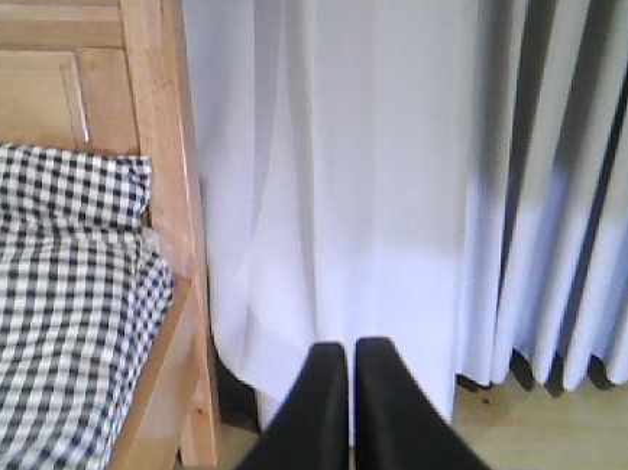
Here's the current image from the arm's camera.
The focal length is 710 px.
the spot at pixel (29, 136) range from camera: 96.6 cm
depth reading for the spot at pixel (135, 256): 89.5 cm
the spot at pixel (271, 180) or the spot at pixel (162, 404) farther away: the spot at pixel (271, 180)
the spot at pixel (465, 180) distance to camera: 104.2 cm
